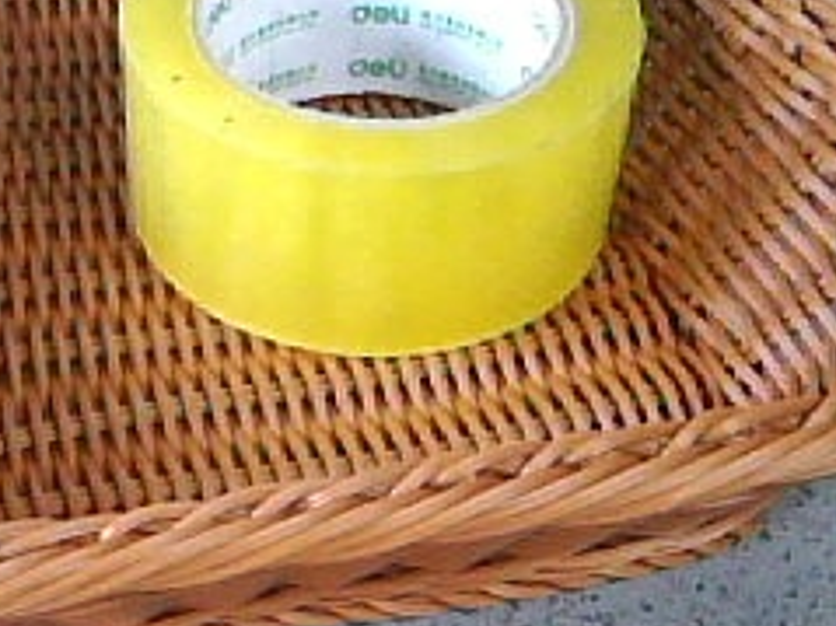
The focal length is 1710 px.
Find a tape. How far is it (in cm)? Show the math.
Location: (362, 236)
Endpoints: (127, 115), (627, 115)
Span in pixels = 627 - 127 = 500 px
Actual span ~ 10.2 cm
Depth = focal length * actual span / span in pixels = 1710 * 10.2 / 500 = 34.9 cm
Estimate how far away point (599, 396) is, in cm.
35.5
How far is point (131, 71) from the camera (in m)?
0.352
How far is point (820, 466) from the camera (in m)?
0.273
